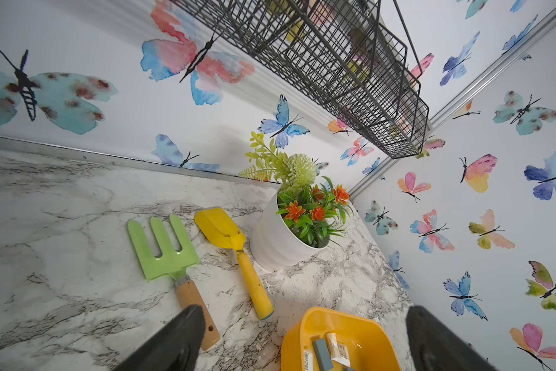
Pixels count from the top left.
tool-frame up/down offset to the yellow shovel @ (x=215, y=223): down by 4.7 inches
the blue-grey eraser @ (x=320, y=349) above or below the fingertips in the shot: below
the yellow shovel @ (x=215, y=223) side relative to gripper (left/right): left
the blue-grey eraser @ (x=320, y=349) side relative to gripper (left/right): right
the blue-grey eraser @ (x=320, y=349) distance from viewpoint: 14.6 inches
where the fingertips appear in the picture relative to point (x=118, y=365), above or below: above
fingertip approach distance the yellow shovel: 9.5 inches
